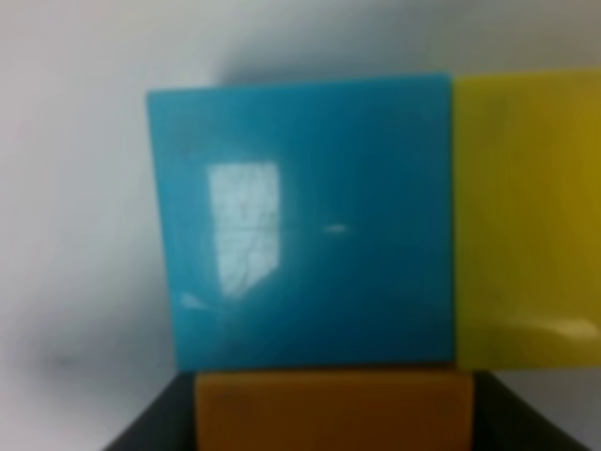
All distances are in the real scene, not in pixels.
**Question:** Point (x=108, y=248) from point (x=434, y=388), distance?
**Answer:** The distance from point (x=108, y=248) to point (x=434, y=388) is 7.6 centimetres.

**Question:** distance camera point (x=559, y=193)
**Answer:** The estimated depth of point (x=559, y=193) from the camera is 8.6 centimetres.

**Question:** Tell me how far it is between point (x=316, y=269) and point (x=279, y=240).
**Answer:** Point (x=316, y=269) and point (x=279, y=240) are 0.7 centimetres apart.

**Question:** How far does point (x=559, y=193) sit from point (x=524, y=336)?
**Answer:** The direct distance between point (x=524, y=336) and point (x=559, y=193) works out to 2.2 centimetres.

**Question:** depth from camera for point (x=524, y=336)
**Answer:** Along the camera's viewing axis, point (x=524, y=336) is 8.9 centimetres out.

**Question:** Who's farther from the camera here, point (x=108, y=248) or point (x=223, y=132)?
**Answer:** Of point (x=108, y=248) and point (x=223, y=132), the one sitting further away is point (x=108, y=248).

